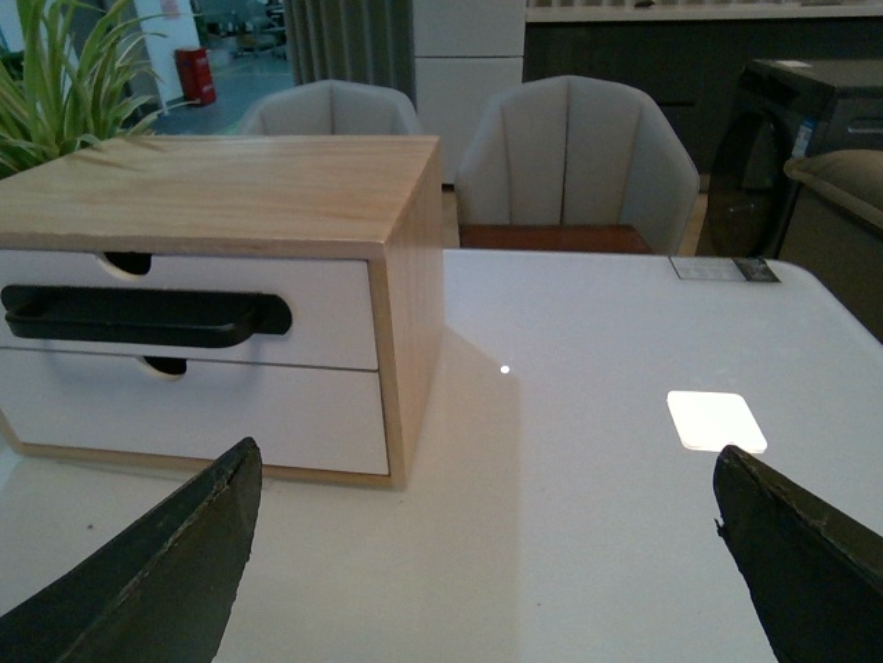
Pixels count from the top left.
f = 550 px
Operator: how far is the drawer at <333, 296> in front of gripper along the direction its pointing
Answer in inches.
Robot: Something like 9.1 inches.
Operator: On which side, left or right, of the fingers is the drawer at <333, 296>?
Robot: Left, no doubt.
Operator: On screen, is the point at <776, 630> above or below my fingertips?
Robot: The point at <776, 630> appears below the fingertips in the photo.
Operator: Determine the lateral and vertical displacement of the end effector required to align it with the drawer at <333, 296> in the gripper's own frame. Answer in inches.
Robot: The gripper should go 3.0 inches left and 3.1 inches down.
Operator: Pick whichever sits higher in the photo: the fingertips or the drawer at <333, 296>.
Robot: The drawer at <333, 296> is higher in the photo.
